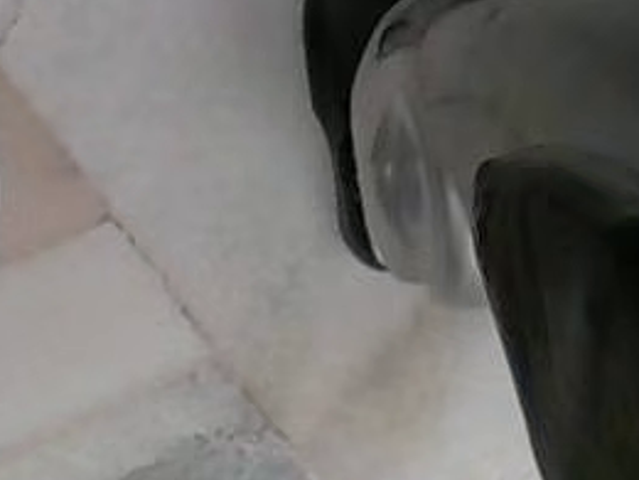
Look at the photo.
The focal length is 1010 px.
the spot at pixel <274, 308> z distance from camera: 66 centimeters.
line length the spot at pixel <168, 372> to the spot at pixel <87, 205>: 12 centimeters.
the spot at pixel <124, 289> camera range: 65 centimeters.
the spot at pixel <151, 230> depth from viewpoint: 64 centimeters.
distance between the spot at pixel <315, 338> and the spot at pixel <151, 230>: 13 centimeters.
